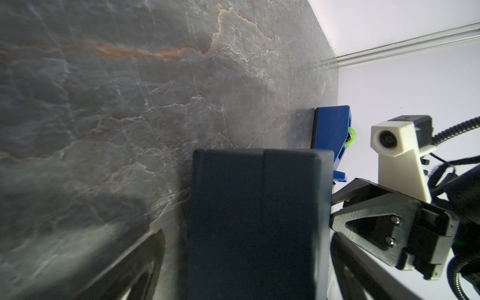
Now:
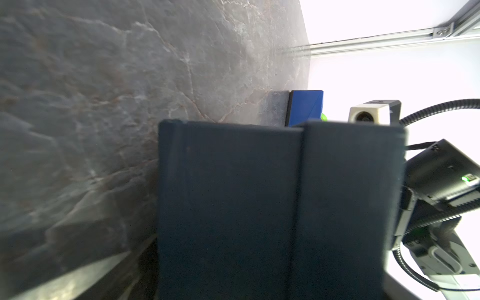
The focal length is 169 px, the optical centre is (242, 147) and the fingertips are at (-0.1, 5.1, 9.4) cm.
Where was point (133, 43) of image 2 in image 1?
[190, 110]
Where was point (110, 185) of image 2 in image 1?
[178, 198]
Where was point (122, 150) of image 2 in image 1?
[185, 176]
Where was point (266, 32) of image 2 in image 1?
[285, 66]
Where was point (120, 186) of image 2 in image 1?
[183, 199]
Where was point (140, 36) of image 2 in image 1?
[194, 104]
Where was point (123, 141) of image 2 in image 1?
[185, 170]
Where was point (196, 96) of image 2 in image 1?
[229, 133]
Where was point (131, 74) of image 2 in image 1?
[189, 129]
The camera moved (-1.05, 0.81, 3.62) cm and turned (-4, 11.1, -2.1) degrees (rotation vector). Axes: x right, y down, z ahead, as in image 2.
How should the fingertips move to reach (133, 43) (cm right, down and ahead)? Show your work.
In image 1: (190, 110)
Lens distortion: small
With the camera's turn undone = (190, 110) rotated by (4, -11.1, 2.1) degrees = (152, 91)
Disparity in y = 91 - 43 = 48 px
Pixels from centre = 91 - 147 = -56 px
Depth = (focal length × move down - pixels from centre × move ahead) / disparity = (169 × 0.81 - (-56) × 3.62) / 48 = (136.89 - (-202.72)) / 48 = 339.61 / 48 = 7.1 cm
Right of the camera ≈ -4.6 cm
Down from the camera ≈ -4.1 cm
Offset = (right, down, depth) - fingertips = (-4.6, -4.1, 7.1) - (-0.1, 5.1, 9.4) = (-4.5, -9.2, -2.3) cm
Between the fingers? no
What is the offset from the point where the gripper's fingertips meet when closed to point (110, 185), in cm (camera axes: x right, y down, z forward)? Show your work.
In image 1: (178, 198)
Lens distortion: small
With the camera's turn undone = (178, 198) rotated by (4, -11.1, 2.1) degrees = (137, 187)
Disparity in x = 137 - 110 = 27 px
Pixels from centre = 137 - 242 = -105 px
Depth = (focal length × move right - pixels from centre × move ahead) / disparity = (169 × (-1.05) - (-105) × 3.62) / 27 = (-177.45 - (-380.1)) / 27 = 202.65 / 27 = 7.5 cm
Right of the camera = (x - centre x) × depth / focal length = (110 - 242) × 7.5 / 169 = -5.9 cm
Down from the camera = (y - centre y) × depth / focal length = (185 - 147) × 7.5 / 169 = 1.7 cm
Offset = (right, down, depth) - fingertips = (-5.9, 1.7, 7.5) - (-0.1, 5.1, 9.4) = (-5.8, -3.4, -1.9) cm
Between the fingers? no
